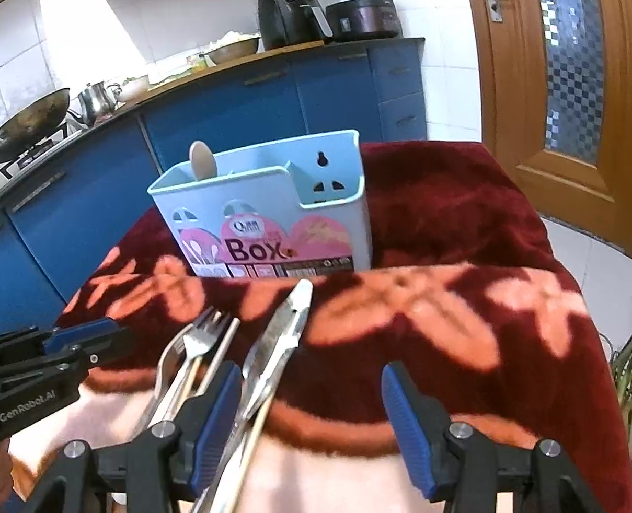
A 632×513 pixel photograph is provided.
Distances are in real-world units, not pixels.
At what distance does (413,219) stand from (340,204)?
0.383 feet

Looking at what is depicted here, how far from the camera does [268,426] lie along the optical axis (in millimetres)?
175

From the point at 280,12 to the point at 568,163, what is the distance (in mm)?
1285

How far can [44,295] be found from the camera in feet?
1.834

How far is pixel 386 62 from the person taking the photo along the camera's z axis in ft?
3.618

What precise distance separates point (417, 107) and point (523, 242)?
51.91 inches

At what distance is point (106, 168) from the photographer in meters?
0.602

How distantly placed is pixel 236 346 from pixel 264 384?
1.92 inches

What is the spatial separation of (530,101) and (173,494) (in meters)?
1.497

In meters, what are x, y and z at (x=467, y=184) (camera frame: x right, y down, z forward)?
(0.179, -0.089, 0.347)

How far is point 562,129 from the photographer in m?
0.954

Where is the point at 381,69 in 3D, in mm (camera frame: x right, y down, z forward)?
(258, -749, 1100)

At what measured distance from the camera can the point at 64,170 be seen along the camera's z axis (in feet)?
1.726

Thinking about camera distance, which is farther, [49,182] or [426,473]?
[49,182]

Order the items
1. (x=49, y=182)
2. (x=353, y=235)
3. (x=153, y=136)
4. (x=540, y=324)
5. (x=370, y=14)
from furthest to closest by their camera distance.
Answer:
1. (x=370, y=14)
2. (x=153, y=136)
3. (x=49, y=182)
4. (x=353, y=235)
5. (x=540, y=324)

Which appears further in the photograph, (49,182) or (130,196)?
(130,196)

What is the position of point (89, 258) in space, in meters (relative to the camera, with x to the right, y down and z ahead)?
(-0.542, -0.007, 0.632)

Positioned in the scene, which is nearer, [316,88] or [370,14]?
[316,88]

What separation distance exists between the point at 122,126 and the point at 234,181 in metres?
0.573

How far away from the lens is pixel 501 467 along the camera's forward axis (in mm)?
60

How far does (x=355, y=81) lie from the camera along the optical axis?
1033 mm

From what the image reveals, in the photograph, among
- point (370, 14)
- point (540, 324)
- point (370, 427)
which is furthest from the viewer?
point (370, 14)

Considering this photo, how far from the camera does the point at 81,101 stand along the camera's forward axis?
30.51 inches
